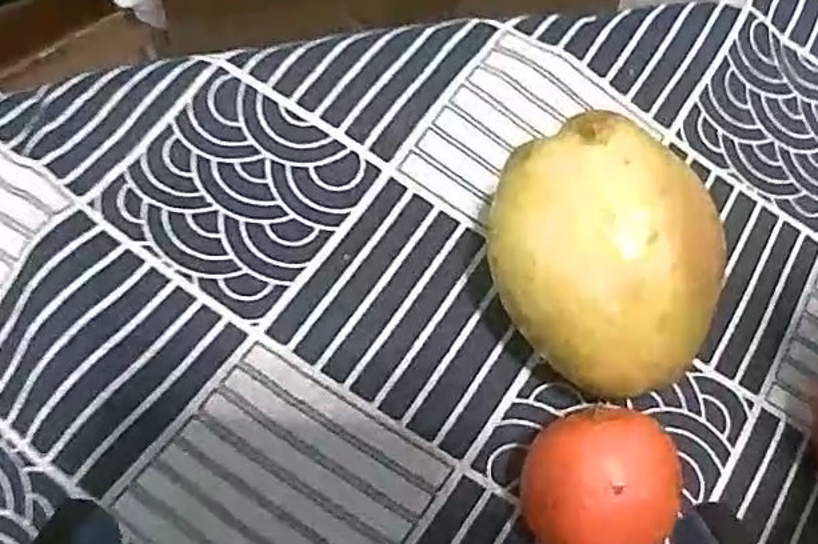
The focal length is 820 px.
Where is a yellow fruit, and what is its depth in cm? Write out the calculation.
Position in the image: (599, 227)
Endpoints: (542, 139), (677, 375)
Span in pixels = √((677 - 542)² + (375 - 139)²) = 272 px
Physical span ≈ 7.6 cm
Distance from the camera = focal length × physical span / span in pixels = 820 × 7.6 / 272 = 22.9 cm
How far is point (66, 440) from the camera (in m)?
0.217
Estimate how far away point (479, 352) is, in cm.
25.6
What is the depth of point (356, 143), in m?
0.276
